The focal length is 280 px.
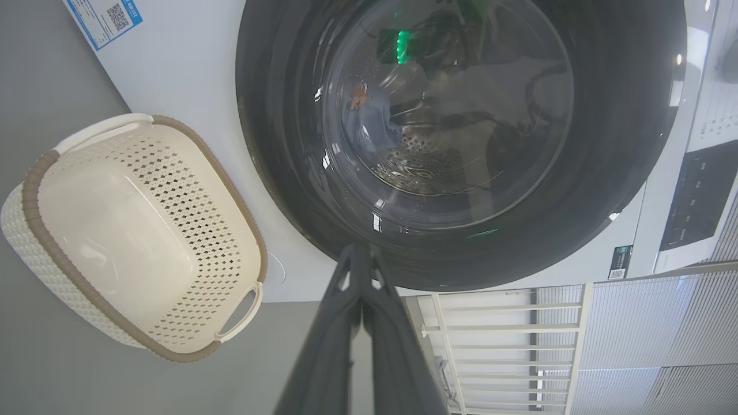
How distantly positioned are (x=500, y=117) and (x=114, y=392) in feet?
1.934

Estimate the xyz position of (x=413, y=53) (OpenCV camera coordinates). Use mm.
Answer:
(52, -174, 331)

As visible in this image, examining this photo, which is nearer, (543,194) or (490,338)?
(543,194)

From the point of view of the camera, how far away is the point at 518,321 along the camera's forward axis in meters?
1.368

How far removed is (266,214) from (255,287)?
117 millimetres

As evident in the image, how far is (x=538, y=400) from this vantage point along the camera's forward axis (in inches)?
61.41

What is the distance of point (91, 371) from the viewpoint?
12.92 inches

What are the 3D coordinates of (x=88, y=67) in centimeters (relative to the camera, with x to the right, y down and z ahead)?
(-40.6, -19.5, 38.6)

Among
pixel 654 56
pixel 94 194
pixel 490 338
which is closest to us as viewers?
pixel 654 56

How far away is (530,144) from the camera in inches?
12.66

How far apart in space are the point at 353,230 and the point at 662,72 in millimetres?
358

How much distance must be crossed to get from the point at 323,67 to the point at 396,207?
21.0 cm

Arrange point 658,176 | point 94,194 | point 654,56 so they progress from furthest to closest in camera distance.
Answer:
point 94,194, point 658,176, point 654,56

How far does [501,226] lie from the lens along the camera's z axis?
36.3 cm

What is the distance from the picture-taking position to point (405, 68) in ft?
1.132

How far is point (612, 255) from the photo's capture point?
375 millimetres

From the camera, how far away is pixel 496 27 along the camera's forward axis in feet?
0.932

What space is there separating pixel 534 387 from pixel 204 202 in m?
1.893

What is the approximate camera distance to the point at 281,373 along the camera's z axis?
2.074 feet

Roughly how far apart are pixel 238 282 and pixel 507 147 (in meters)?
0.441

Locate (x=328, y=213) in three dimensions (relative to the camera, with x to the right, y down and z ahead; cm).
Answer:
(-5.6, 1.7, 39.4)

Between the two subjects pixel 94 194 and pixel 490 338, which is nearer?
pixel 94 194
